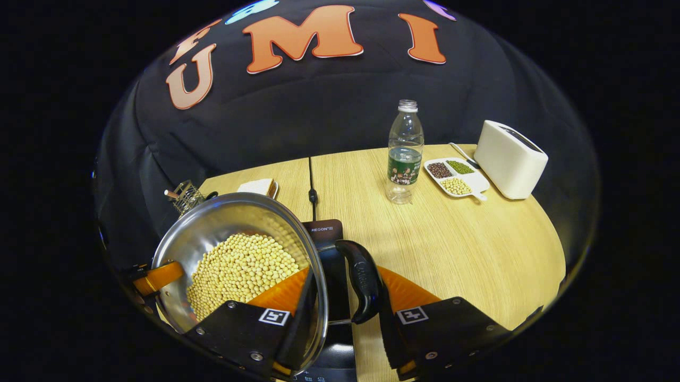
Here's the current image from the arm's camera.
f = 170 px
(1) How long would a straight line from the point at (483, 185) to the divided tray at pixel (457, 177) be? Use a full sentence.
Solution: The point at (483, 185) and the divided tray at pixel (457, 177) sit about 87mm from each other.
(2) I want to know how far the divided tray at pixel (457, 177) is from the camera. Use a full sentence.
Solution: From where the picture was taken, the divided tray at pixel (457, 177) is about 369mm away.
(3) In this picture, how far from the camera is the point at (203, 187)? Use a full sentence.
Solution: Seen from the camera, the point at (203, 187) lies at a depth of 502mm.
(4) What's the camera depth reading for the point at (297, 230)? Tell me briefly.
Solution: The scene depth at the point at (297, 230) is 153mm.
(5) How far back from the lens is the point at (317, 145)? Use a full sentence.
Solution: From the look of it, the point at (317, 145) is 584mm from the camera.
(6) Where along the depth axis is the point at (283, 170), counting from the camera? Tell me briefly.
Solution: The scene depth at the point at (283, 170) is 521mm.
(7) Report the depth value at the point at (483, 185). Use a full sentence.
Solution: The image puts the point at (483, 185) at a depth of 329mm.
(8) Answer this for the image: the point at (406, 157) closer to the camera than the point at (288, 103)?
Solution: yes
